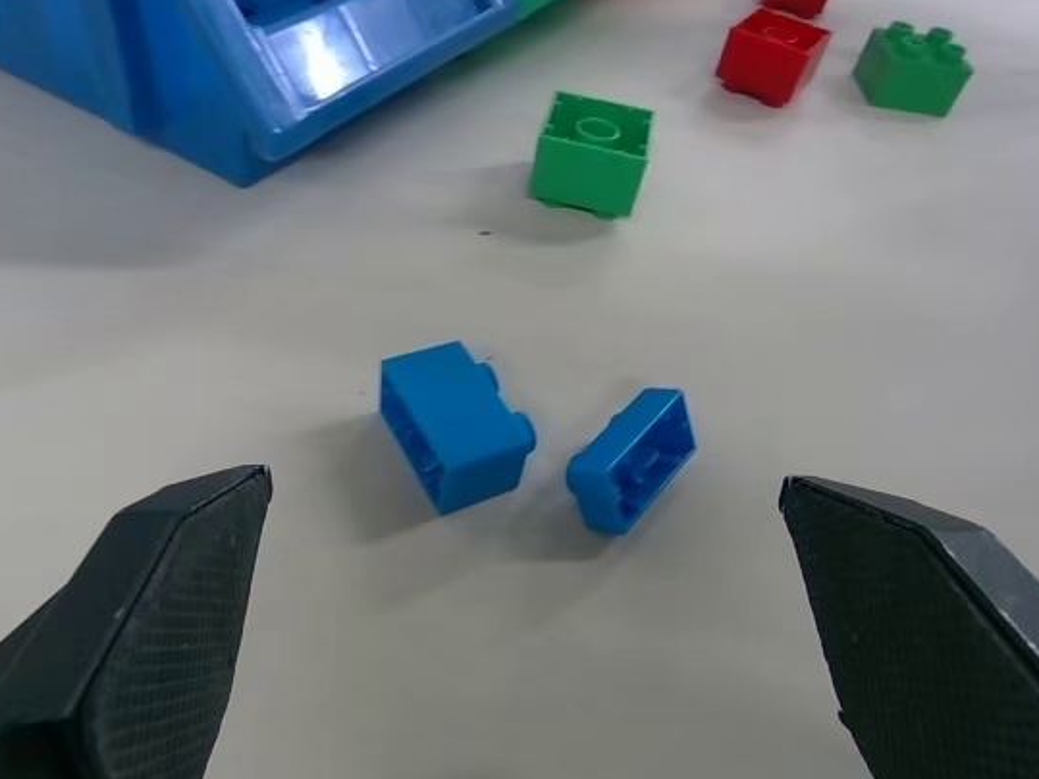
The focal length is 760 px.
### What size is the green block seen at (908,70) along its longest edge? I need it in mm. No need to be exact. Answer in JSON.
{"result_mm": 42}

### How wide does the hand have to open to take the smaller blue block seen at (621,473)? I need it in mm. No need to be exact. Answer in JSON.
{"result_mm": 18}

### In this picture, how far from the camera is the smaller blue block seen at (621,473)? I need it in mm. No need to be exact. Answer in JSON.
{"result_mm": 157}

